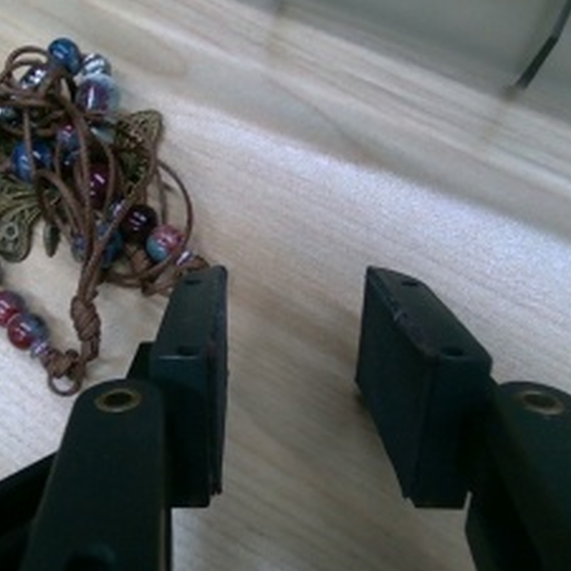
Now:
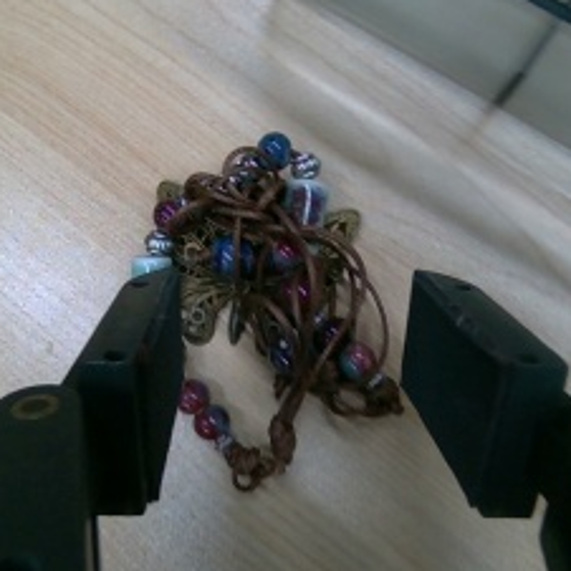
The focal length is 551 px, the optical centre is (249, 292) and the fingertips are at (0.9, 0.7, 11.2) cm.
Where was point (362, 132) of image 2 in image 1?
[158, 45]
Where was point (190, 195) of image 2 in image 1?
out of view
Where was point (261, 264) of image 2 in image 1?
[56, 157]
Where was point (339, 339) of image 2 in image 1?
[144, 224]
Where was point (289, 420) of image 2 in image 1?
[88, 298]
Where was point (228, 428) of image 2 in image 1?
[44, 334]
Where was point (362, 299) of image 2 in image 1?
[168, 189]
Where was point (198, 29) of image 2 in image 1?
out of view
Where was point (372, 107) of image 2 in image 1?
[167, 25]
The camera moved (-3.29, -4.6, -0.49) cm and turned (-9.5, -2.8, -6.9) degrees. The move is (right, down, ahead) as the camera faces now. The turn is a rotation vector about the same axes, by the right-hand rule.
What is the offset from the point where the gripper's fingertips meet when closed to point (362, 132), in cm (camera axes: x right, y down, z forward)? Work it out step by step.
In image 1: (158, 45)
Lens distortion: small
Without the rotation = (158, 45) rotated by (9.5, 2.8, 6.9) degrees = (217, -81)
Parallax in y = -81 - 132 = -213 px
Pixels from centre = -81 - 292 = -373 px
Depth = (focal length · move down - pixels from centre · move ahead) / parallax = (551 · (-4.6) - (-373) · (-0.49)) / (-213) = (-2534.6 - 182.77) / (-213) = -2717.37 / (-213) = 12.8 cm
Right of the camera = (x - centre x) · depth / focal length = (362 - 249) · 12.8 / 551 = 2.6 cm
Down from the camera = (y - centre y) · depth / focal length = (132 - 292) · 12.8 / 551 = -3.7 cm
Offset = (right, down, depth) - fingertips = (2.6, -3.7, 12.8) - (0.9, 0.7, 11.2) = (1.7, -4.4, 1.6) cm
Would closing now pinch that exact spot? no
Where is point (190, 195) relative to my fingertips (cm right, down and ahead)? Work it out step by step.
In image 1: out of view, so can't triangulate
Depth by eye ≈ 12.2 cm
Right of the camera = (x - centre x) · depth / focal length = (190 - 249) · 12.2 / 551 = -1.3 cm
Down from the camera = (y - centre y) · depth / focal length = (195 - 292) · 12.2 / 551 = -2.1 cm
Offset = (right, down, depth) - fingertips = (-1.3, -2.1, 12.2) - (0.9, 0.7, 11.2) = (-2.2, -2.8, 1.0) cm
Would closing now pinch that exact spot? no
